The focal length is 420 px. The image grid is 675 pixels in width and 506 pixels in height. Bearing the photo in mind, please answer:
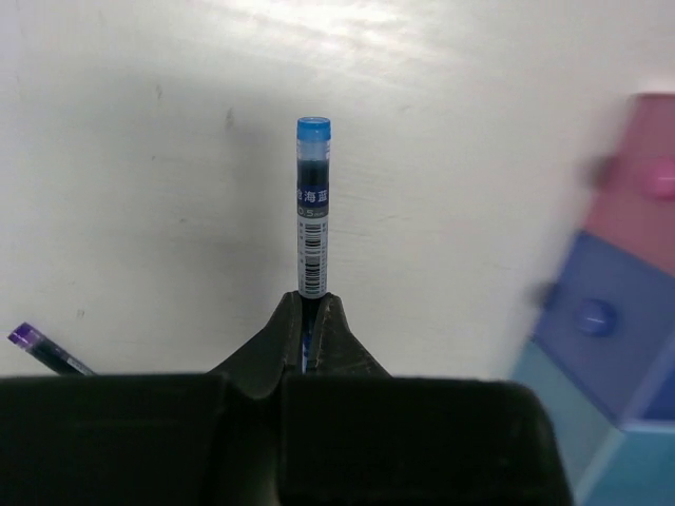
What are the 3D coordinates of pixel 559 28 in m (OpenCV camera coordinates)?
(0.107, -0.106, 0.190)

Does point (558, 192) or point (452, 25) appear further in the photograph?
point (558, 192)

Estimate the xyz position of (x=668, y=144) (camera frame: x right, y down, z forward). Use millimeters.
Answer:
(154, -51, 186)

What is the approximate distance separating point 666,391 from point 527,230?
11.5 centimetres

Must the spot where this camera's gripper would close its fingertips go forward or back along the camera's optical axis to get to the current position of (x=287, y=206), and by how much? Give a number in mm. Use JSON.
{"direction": "forward", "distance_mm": 57}

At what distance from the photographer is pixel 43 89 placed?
171mm

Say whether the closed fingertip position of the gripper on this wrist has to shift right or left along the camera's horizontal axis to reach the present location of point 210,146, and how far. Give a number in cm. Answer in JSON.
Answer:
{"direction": "left", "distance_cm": 4.9}

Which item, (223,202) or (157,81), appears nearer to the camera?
(157,81)

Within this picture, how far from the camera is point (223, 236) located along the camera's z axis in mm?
208

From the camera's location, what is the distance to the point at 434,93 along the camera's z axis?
7.64 inches

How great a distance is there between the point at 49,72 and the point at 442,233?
0.196m

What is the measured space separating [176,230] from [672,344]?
229 mm

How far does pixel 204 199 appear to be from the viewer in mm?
199

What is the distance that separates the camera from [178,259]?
0.210m

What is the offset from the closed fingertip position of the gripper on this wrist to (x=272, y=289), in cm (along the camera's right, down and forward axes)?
(-2.5, 0.1, 7.4)

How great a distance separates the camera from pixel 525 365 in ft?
0.851

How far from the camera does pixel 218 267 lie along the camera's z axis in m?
0.214

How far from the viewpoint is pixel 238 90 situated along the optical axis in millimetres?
182

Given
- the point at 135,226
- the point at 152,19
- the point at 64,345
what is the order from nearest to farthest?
the point at 152,19 → the point at 135,226 → the point at 64,345

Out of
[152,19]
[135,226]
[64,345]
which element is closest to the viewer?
[152,19]

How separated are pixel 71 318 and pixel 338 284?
14.1 cm

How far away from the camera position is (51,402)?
3.2 cm

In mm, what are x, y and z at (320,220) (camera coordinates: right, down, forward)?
(-3, -10, 120)

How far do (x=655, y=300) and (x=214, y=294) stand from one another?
210mm

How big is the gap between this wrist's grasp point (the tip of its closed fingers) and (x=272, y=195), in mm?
75

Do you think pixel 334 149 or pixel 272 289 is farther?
pixel 272 289

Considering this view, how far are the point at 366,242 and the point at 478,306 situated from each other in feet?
0.273
